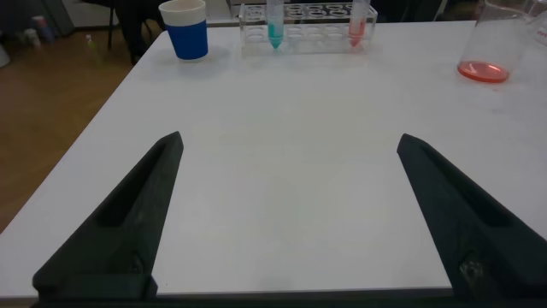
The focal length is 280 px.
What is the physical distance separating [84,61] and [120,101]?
2322 mm

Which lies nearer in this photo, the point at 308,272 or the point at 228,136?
the point at 308,272

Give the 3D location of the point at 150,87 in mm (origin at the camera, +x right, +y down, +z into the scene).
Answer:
(-188, -104, 439)

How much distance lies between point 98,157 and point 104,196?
6.6cm

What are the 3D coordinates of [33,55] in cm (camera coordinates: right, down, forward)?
(-201.4, -83.7, 234.3)

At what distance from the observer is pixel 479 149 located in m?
0.319

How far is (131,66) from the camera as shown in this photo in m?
2.122

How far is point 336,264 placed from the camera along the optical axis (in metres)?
0.225

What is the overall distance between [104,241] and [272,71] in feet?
1.392

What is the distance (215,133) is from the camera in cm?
35.0

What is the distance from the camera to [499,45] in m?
0.385

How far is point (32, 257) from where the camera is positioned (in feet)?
0.773

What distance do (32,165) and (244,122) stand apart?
1516 mm

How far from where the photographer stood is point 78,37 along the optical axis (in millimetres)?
2623

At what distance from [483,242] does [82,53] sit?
2943mm

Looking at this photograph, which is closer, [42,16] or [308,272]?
[308,272]

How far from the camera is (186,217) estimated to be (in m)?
0.262

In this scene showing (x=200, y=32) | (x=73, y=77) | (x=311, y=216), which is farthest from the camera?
(x=73, y=77)

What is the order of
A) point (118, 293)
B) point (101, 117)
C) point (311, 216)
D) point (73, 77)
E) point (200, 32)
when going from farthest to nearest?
point (73, 77) > point (200, 32) > point (101, 117) > point (311, 216) > point (118, 293)

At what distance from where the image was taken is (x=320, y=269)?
0.729 feet

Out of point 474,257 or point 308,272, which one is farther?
point 308,272

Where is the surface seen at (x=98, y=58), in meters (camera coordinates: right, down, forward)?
(-1.334, -0.740, 2.148)

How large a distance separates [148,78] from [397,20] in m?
1.051
